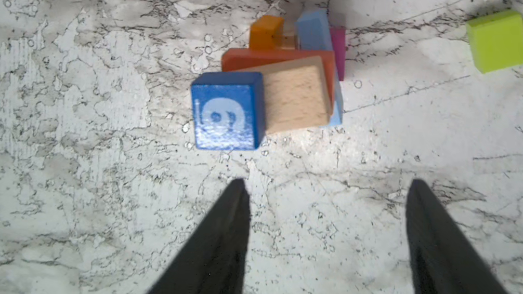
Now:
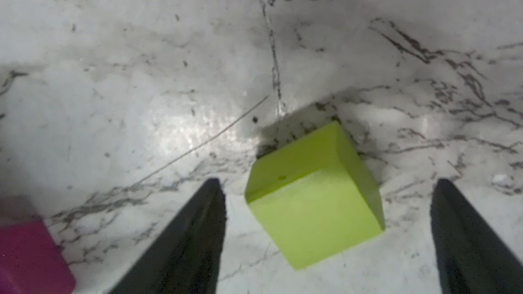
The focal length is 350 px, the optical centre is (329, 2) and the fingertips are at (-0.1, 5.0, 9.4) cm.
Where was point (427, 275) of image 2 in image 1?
out of view
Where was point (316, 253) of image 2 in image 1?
[494, 65]
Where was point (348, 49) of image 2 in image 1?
out of view
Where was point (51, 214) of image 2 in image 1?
[351, 27]
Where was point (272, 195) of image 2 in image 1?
[486, 26]
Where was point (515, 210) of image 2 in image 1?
out of view
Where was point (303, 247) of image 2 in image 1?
[489, 60]
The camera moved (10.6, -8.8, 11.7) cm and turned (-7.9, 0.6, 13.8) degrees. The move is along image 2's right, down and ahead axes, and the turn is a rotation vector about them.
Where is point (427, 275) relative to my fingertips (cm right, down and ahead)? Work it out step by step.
Match in image 1: out of view, so can't triangulate
Depth ≈ 12.5 cm
Right of the camera ≈ 3.5 cm
Down from the camera ≈ 9.2 cm
From the fingertips = (right, down, depth) - fingertips = (3.5, 9.2, 12.5) - (-0.1, 5.0, 9.4) = (3.6, 4.2, 3.1) cm
If I closed now, would that point be between the fingertips? no
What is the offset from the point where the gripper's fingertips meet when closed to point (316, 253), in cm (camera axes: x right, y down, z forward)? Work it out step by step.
Match in image 1: (494, 65)
Lens distortion: small
With the camera's turn undone = (494, 65) rotated by (7.9, -0.6, -13.8) degrees = (493, -24)
Parallax in y = -24 - 253 = -277 px
Pixels from centre = -24 - 2 = -26 px
Depth = (focal length × move down - pixels from centre × move ahead) / parallax = (350 × (-8.8) - (-26) × 11.7) / (-277) = (-3080 - (-304.2)) / (-277) = -2775.8 / (-277) = 10.0 cm
Right of the camera ≈ -0.4 cm
Down from the camera ≈ 6.7 cm
From the fingertips = (right, down, depth) - fingertips = (-0.4, 6.7, 10.0) - (-0.1, 5.0, 9.4) = (-0.3, 1.7, 0.6) cm
If I closed now, would that point be between the fingertips? maybe
